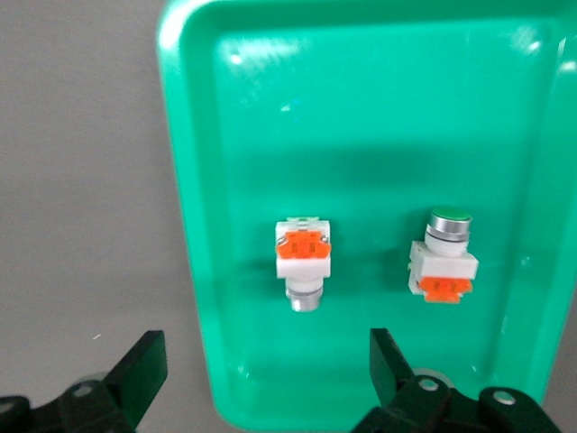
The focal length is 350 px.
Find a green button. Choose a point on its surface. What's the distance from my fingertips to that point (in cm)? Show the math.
Where the fingertips would meet: pixel (269, 352), depth ≈ 16.4 cm
Green button: pixel (447, 212), depth ≈ 24.1 cm
Ahead = object depth - fingertip depth = 24.1 - 16.4 = 7.7 cm
Right of the fingertips ≈ 11.9 cm
Down from the fingertips ≈ -6.8 cm
Straight-line distance = sqrt(ahead^2 + right^2 + down^2) = sqrt(7.7^2 + 11.9^2 + (-6.8)^2) = 15.7 cm
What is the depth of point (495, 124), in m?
0.23
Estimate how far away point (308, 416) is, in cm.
29.4
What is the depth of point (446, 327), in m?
0.29
